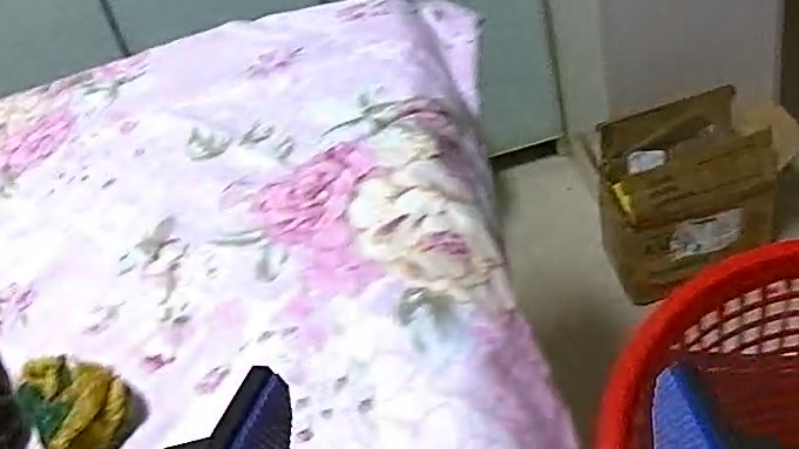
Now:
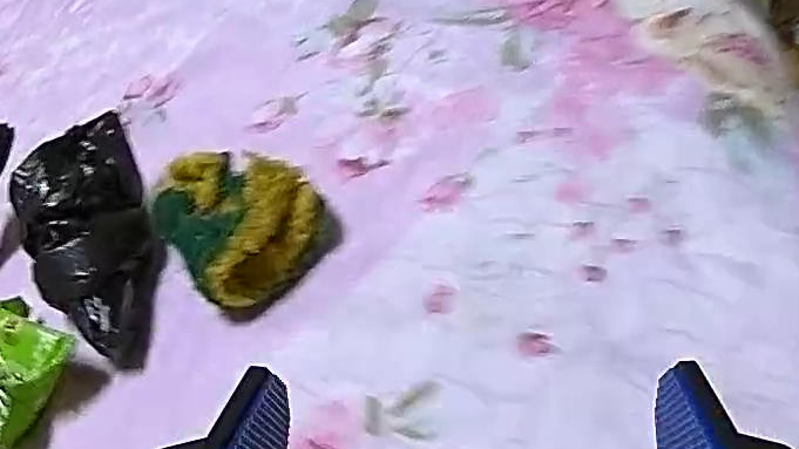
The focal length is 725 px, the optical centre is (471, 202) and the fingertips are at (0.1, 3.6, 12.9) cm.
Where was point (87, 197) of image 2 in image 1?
out of view
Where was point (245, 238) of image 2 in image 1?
[75, 420]
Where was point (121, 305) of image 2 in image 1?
out of view
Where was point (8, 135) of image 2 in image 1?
out of view
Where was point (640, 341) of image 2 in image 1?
out of view
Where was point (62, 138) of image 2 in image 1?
out of view
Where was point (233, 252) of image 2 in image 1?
[68, 429]
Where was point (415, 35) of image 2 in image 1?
[198, 255]
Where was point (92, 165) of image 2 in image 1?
out of view
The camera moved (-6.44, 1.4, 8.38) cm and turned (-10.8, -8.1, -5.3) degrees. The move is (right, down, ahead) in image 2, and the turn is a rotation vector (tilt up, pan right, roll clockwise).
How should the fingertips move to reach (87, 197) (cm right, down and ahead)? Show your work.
In image 1: out of view, so can't triangulate
Estimated depth ≈ 21.9 cm
Right of the camera ≈ -12.9 cm
Down from the camera ≈ -0.2 cm
From the fingertips = (right, down, depth) − fingertips = (-12.9, -0.2, 21.9) − (0.1, 3.6, 12.9) = (-13.0, -3.8, 9.0) cm
Would closing now pinch that exact spot? no
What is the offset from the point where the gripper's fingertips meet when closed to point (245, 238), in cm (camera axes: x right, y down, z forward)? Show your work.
In image 1: (75, 420)
Lens distortion: too large to triangulate
Estimated depth ≈ 20.5 cm
Right of the camera ≈ -6.6 cm
Down from the camera ≈ 1.0 cm
From the fingertips = (right, down, depth) − fingertips = (-6.6, 1.0, 20.5) − (0.1, 3.6, 12.9) = (-6.7, -2.6, 7.6) cm
Would closing now pinch that exact spot? no
